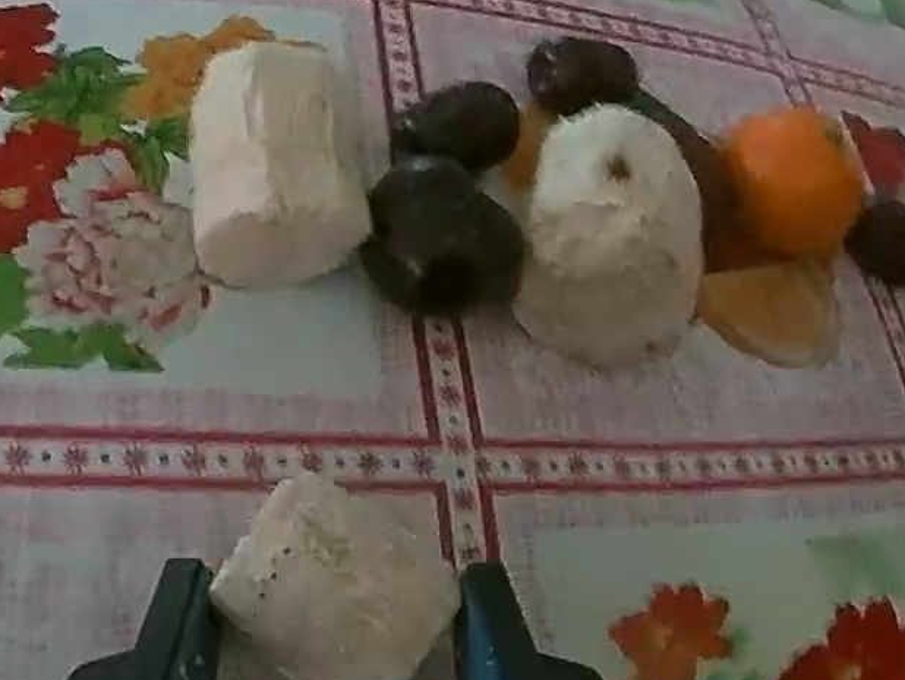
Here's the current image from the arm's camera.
If I want to set a napkin beside the beige cut fruit chunk at (333, 589) on the side away from the pale peeled chunk at (609, 285), which side of the beige cut fruit chunk at (333, 589) is that in the image, right or left?
left
When the dark fruit at (438, 252) is pulled away from the pale peeled chunk at (609, 285), which side of the dark fruit at (438, 252) goes last, left or right?
right
If you crop this photo from the bottom edge upward, is the dark fruit at (438, 252) the last of the two to be cut away, compared with the beige cut fruit chunk at (333, 589)?
yes
